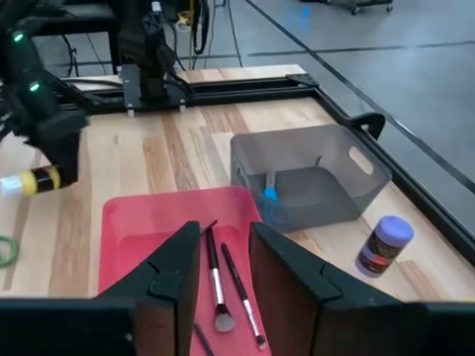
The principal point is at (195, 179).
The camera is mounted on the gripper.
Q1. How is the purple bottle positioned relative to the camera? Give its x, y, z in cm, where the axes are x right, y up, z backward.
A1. (20.4, -6.0, -33.3)

